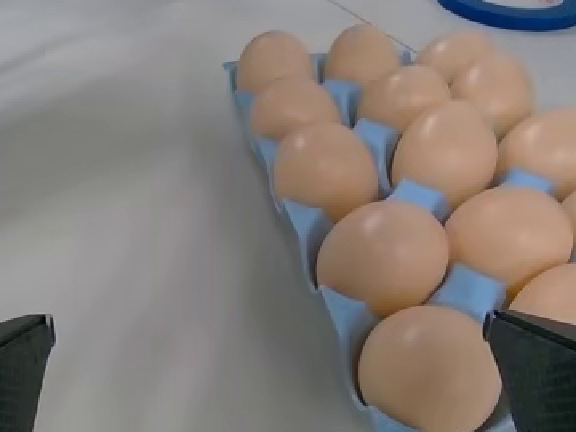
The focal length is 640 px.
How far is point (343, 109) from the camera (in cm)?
31.3
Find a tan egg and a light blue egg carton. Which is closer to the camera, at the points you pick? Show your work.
Tan egg: at (429, 373), depth ≈ 19.0 cm
Light blue egg carton: at (464, 292), depth ≈ 22.2 cm
Comparison: 19.0 < 22.2
Answer: tan egg
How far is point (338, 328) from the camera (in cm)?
20.9
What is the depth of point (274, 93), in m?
0.29
